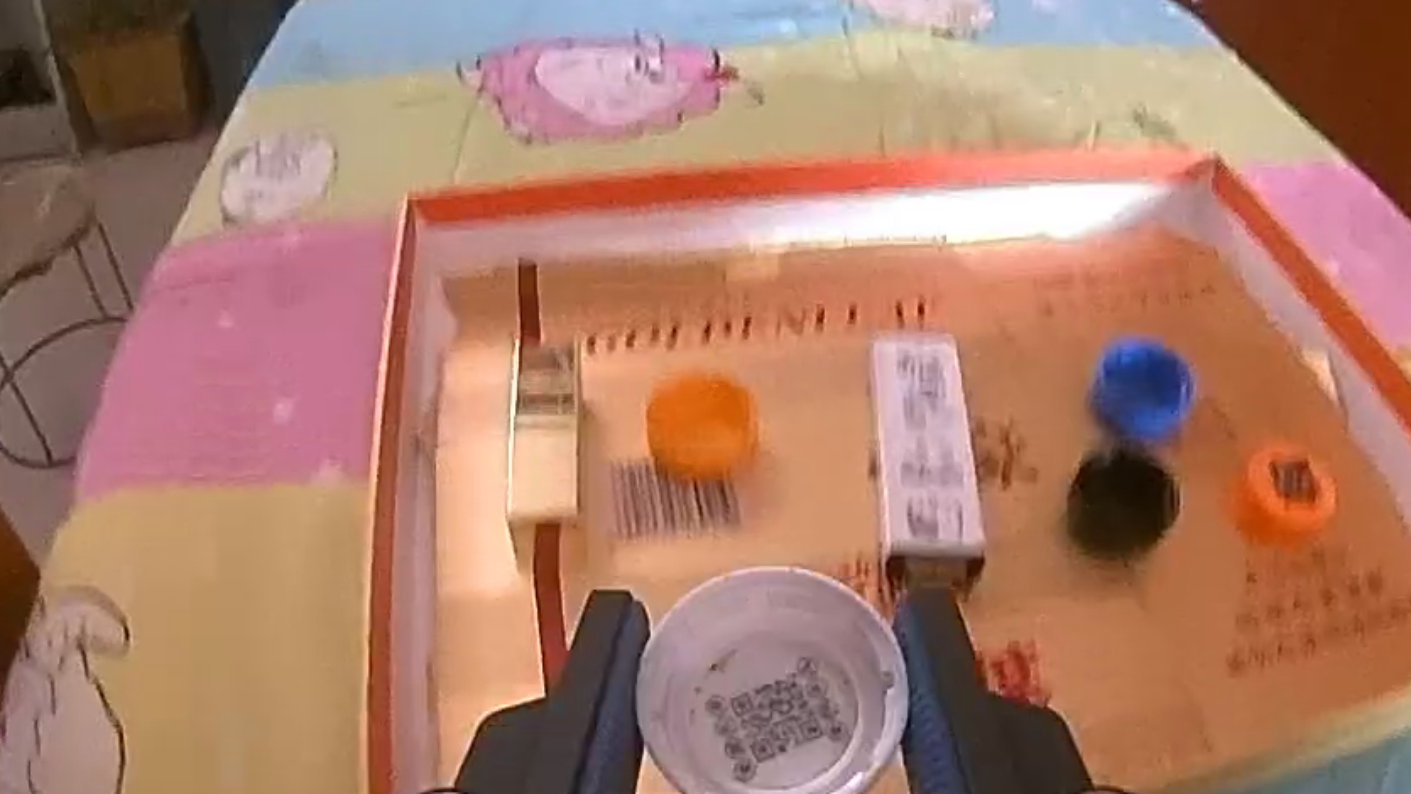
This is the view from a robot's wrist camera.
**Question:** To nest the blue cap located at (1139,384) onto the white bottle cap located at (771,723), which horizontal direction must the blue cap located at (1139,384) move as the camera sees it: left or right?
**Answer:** Left

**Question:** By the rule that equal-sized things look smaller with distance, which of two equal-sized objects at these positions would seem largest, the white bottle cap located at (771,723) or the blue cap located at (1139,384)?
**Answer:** The white bottle cap

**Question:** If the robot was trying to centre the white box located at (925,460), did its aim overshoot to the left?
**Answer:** Yes

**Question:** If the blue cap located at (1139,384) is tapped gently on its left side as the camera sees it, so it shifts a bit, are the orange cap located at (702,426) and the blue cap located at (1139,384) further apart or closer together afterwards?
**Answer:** Further apart

